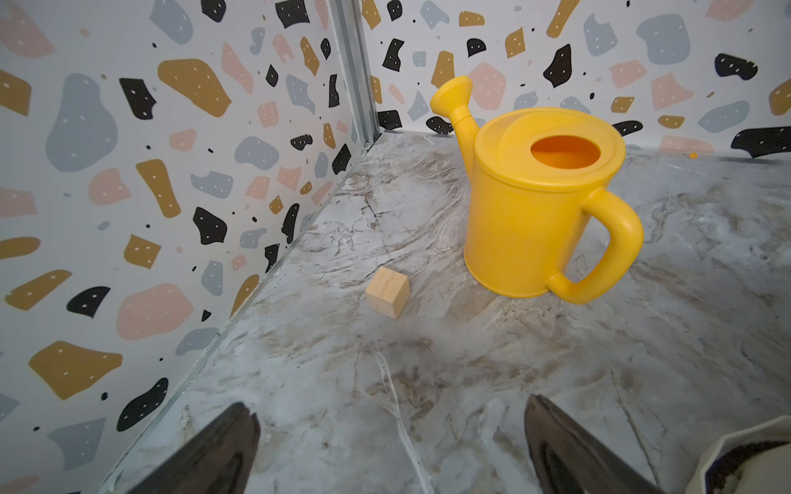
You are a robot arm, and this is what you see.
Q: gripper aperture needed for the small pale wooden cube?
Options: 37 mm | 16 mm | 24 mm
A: 37 mm
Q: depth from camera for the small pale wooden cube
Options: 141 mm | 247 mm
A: 247 mm
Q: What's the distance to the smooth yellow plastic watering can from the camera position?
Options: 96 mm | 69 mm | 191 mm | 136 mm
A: 191 mm
